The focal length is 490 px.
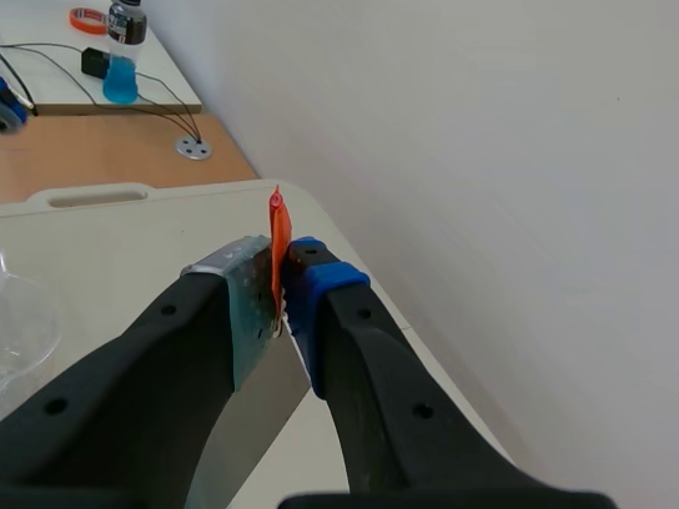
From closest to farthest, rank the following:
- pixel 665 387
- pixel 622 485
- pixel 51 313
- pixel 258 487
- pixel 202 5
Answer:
pixel 51 313
pixel 258 487
pixel 665 387
pixel 622 485
pixel 202 5

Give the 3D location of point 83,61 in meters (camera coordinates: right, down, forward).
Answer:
(-0.539, -0.405, 0.996)

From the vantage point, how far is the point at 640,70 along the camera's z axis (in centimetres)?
46.4

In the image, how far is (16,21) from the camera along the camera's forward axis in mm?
1043

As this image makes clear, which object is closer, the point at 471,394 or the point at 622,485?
the point at 622,485

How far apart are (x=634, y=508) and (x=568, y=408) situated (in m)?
0.12

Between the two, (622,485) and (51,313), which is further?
(622,485)

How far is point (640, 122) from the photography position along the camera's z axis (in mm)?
475

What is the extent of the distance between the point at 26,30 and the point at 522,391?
120.9cm

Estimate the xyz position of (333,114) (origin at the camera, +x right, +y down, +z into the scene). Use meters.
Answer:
(-0.010, -0.233, 0.806)

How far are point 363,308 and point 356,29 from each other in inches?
28.58

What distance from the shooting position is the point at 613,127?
0.49 meters

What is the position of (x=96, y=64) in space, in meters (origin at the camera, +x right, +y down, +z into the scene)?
(-0.511, -0.401, 0.999)

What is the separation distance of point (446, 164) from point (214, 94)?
66.1 centimetres

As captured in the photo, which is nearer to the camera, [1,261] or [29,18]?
[1,261]

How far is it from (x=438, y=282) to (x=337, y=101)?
1.099 feet

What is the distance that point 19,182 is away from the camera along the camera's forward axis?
30.45 inches

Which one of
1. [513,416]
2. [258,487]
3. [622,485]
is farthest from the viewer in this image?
[513,416]

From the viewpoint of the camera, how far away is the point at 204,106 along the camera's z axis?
3.691 ft

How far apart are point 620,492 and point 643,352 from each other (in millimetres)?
173

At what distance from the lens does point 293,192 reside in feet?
2.17

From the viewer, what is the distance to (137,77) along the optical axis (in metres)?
1.08

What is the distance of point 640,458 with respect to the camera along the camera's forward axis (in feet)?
1.76
